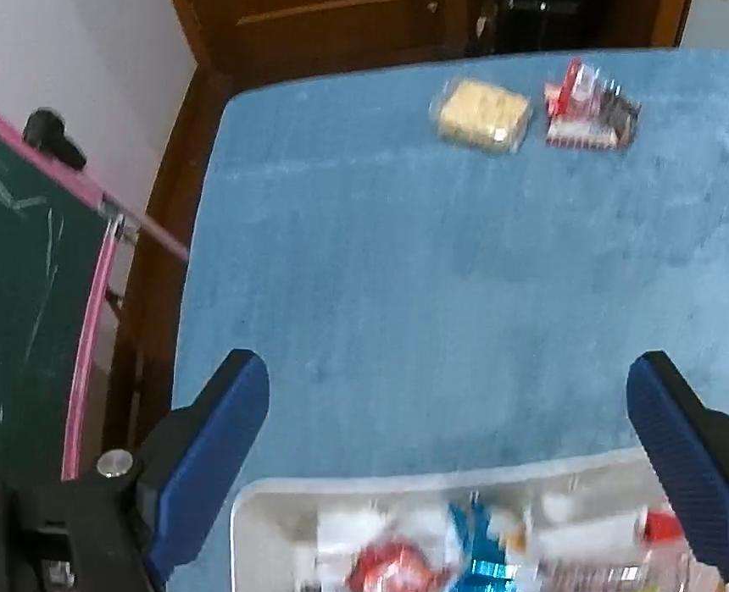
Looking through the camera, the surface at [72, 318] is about 59 cm away.
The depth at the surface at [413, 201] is 44 cm.
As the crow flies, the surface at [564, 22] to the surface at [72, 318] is 114 cm.
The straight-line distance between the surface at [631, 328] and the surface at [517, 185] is 16 cm.
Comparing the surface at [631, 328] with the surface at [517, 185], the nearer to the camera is the surface at [631, 328].
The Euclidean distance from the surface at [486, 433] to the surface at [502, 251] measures 14 cm.
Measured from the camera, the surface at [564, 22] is 102 cm away.
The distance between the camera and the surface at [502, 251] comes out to 40 cm.
